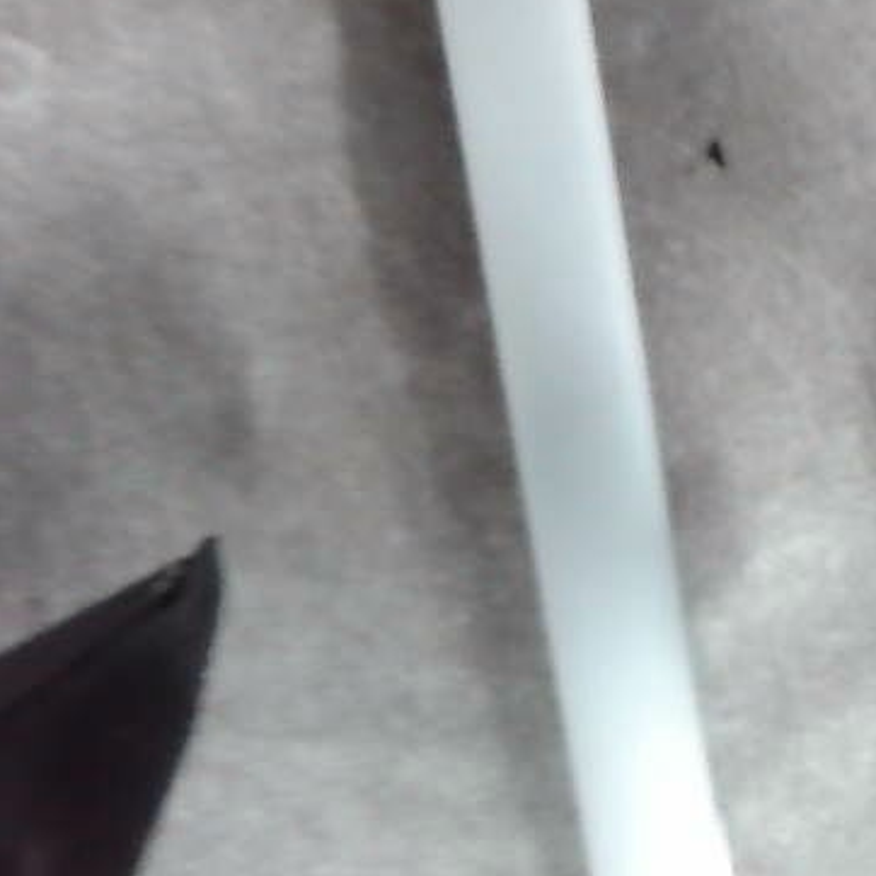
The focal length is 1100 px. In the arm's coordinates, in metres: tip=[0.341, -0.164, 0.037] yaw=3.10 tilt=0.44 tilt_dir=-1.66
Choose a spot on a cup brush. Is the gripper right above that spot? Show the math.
Cup brush: pixel (560, 453)
Spot straight below the gripper: (589, 563)
Offset right in the image ≈ -0.004 m
Offset up in the image ≈ 0.016 m
Image right, in the arm's axes = (cos(yaw), sin(yaw)) = (cos(3.10), sin(3.10)) = (-0.999, 0.042)
Image up, in the arm's axes = (-sin(yaw), cos(yaw)) = (-0.042, -0.999)
Move = offset right × image right + offset up × image up = -0.004 × (-0.999, 0.042) + 0.016 × (-0.042, -0.999) = (0.003, -0.016) m
New position = tip + move = (0.341, -0.164) + (0.003, -0.016) = (0.344, -0.180) m
Length of the move = √(0.003² + (-0.016)²) = 0.016 m
Lined up (within 0.02 m)? 0.016 < 0.02, so yes
